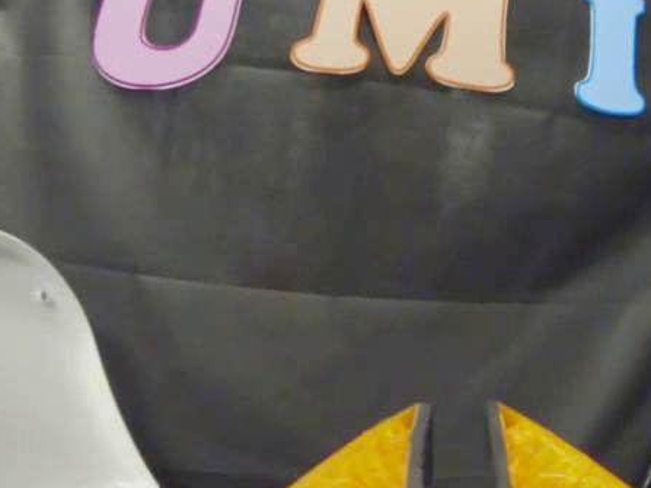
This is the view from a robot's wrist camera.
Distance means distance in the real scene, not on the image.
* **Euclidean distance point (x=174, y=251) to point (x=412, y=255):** 372 mm
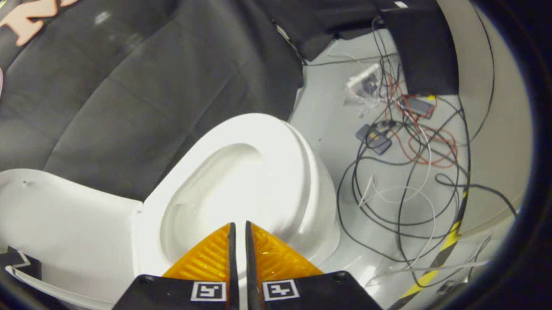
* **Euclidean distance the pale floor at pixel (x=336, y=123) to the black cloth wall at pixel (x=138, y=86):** 661 mm
